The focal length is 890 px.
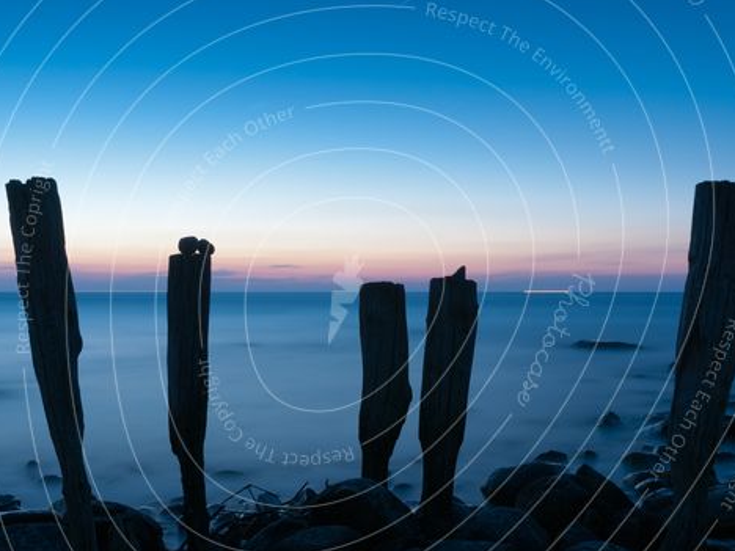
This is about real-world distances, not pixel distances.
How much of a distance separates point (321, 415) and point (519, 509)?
10866mm

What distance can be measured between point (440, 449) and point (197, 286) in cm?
286

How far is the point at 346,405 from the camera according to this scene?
20.0 meters

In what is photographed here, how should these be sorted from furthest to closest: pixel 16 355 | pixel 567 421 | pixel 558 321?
pixel 558 321 → pixel 16 355 → pixel 567 421

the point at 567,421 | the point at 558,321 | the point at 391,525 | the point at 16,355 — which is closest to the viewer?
the point at 391,525

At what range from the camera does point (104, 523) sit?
7849mm

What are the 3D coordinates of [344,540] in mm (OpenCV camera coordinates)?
(-204, 2378, 7857)

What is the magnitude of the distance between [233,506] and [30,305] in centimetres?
615

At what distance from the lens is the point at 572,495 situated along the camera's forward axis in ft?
27.7

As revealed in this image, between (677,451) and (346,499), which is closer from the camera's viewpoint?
(677,451)

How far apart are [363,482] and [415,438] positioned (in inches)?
255

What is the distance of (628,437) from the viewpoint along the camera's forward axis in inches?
646

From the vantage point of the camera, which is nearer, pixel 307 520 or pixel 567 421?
pixel 307 520

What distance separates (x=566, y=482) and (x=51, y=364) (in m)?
4.94

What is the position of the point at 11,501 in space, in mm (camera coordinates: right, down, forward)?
(-4699, 2982, 11500)

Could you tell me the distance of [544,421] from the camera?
58.9 ft

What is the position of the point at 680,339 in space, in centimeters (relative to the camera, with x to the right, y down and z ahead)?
(223, 46, 643)

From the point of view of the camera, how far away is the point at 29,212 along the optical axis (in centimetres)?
598

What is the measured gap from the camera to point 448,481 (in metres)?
8.62

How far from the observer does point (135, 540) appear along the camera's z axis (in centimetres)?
793

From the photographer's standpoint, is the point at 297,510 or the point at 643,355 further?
the point at 643,355

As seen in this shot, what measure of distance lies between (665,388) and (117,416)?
43.5 ft

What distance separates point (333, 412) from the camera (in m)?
19.4
